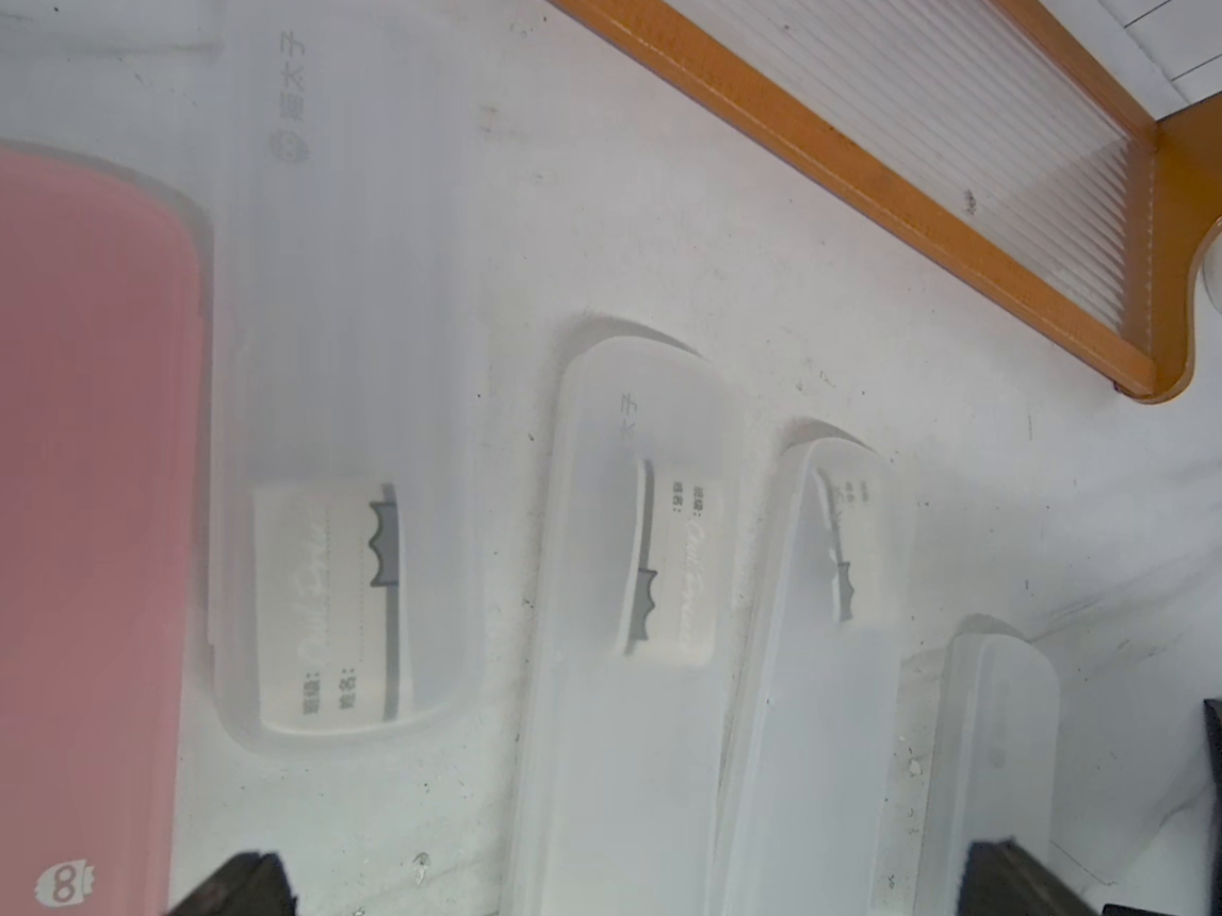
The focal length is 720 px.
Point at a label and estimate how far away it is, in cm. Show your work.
Position in the image: (331, 523)
Edge pixels: (257, 608), (398, 605)
Apparent size = √((398 - 257)² + (608 - 605)²) = 141 px
Real size ≈ 3.9 cm
Distance = focal length × real size / apparent size = 720 × 3.9 / 141 = 19.9 cm
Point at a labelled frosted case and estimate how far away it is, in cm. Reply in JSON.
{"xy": [622, 726], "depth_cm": 26.0}
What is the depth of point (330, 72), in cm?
22.7
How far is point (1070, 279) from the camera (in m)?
0.43
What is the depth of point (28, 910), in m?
0.17
